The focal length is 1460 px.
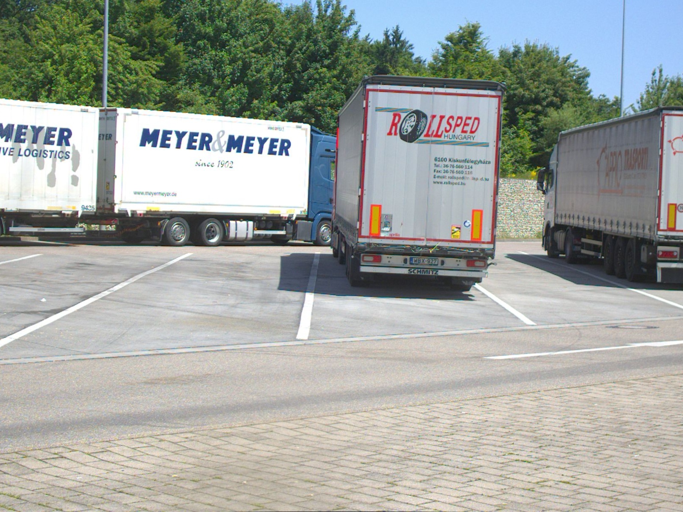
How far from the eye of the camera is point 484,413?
1058cm

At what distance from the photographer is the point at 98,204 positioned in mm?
42024

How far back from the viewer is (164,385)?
43.4 feet

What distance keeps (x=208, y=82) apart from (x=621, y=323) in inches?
1386

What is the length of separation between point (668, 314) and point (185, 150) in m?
21.9

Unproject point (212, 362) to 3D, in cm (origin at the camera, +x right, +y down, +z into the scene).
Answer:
(-139, 114, 1569)

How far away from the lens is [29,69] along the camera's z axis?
51774 millimetres

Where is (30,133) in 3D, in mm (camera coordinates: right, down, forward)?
(-8546, -3352, 40167)

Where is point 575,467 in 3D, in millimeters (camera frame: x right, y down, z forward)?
(1365, 1228, 8550)

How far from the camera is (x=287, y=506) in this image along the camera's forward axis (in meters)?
7.15

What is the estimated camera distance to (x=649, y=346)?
18.5 metres

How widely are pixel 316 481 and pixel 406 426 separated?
2.17m

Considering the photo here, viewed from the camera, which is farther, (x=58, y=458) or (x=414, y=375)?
(x=414, y=375)

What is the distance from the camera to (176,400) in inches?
479

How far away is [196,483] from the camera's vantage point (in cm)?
777

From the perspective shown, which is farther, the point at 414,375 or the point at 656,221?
the point at 656,221

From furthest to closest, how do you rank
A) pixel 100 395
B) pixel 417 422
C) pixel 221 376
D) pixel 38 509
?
pixel 221 376
pixel 100 395
pixel 417 422
pixel 38 509

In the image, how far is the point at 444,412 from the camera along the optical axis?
34.4ft

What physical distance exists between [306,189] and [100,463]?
39806 millimetres

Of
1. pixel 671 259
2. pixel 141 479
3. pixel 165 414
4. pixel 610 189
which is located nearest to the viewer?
pixel 141 479

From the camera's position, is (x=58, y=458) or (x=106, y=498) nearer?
(x=106, y=498)

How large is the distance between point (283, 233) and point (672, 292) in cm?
1845

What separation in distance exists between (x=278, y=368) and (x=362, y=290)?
42.5 feet
